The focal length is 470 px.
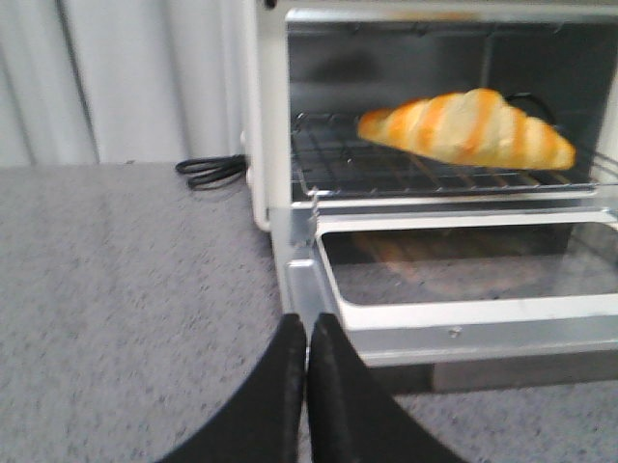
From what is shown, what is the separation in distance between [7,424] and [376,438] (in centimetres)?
24.1

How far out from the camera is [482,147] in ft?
1.096

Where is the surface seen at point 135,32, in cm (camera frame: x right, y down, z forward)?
(-19.9, -20.6, 54.9)

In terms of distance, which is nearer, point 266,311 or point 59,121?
point 266,311

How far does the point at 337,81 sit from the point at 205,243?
0.776ft

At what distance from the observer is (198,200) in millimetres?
495

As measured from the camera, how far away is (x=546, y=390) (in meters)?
0.252

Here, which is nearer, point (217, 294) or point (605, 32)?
point (217, 294)

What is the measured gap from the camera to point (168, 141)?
0.607 meters

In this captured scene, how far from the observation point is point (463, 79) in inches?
21.16

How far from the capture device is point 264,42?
0.308 metres

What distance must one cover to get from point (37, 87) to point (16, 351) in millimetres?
386

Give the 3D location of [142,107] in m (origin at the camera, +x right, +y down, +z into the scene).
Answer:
(-0.204, -0.128, 0.584)

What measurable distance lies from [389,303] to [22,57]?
19.57 inches

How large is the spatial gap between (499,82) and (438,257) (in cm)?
26.6

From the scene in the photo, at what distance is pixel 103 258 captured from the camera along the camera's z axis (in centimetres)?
38.2

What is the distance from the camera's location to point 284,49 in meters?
0.316

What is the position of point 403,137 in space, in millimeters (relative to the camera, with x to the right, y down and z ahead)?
(72, -58, 366)

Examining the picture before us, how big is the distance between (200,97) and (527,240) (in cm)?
40.8

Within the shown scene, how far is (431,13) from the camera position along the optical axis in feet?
1.069

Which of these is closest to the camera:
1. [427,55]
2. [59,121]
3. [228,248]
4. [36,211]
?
[228,248]

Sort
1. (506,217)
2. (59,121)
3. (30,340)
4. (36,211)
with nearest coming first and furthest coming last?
(30,340)
(506,217)
(36,211)
(59,121)

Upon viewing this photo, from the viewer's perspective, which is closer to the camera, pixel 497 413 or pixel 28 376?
pixel 497 413
